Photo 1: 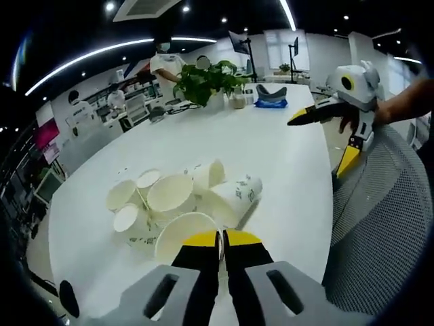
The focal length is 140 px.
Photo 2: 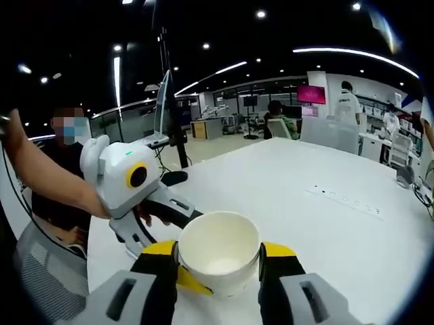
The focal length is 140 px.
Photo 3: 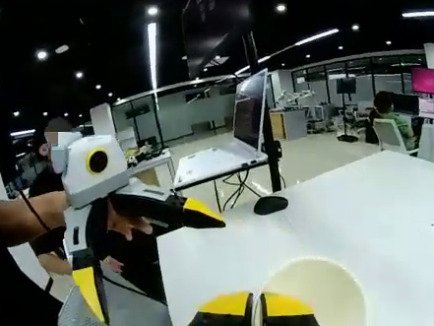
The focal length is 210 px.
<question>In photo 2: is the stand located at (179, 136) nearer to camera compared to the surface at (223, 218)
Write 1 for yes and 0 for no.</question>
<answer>0</answer>
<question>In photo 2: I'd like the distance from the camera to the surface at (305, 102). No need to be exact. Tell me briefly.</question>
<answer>Approximately 215 cm.</answer>
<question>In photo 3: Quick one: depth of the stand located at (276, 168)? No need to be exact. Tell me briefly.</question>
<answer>73 cm, roughly.</answer>
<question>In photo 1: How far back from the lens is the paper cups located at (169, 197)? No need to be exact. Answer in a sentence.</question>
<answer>That's 19 cm.</answer>
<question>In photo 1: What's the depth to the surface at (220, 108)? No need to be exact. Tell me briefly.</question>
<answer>78 cm.</answer>
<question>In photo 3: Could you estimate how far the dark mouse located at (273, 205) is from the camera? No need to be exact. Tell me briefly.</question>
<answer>Approximately 58 cm.</answer>
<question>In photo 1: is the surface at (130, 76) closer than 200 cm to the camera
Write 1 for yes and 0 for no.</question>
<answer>0</answer>
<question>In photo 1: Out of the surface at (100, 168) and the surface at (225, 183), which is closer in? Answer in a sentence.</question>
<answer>I'd say the surface at (225, 183).</answer>
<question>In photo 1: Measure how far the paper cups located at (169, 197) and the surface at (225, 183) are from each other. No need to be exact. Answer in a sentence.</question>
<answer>It comes to 8 cm.</answer>
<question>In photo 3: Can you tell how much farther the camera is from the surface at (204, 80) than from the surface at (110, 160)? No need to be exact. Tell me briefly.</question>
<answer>Roughly 553 cm farther from the camera.</answer>
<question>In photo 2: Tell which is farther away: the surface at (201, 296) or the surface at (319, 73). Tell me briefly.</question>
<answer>the surface at (319, 73)</answer>
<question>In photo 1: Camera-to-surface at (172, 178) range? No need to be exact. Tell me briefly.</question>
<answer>About 22 cm.</answer>
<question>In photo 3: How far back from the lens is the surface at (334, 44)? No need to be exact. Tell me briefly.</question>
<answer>Roughly 422 cm from the viewpoint.</answer>
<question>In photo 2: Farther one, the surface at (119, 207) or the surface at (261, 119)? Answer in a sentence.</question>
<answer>The surface at (261, 119) sits farther back.</answer>
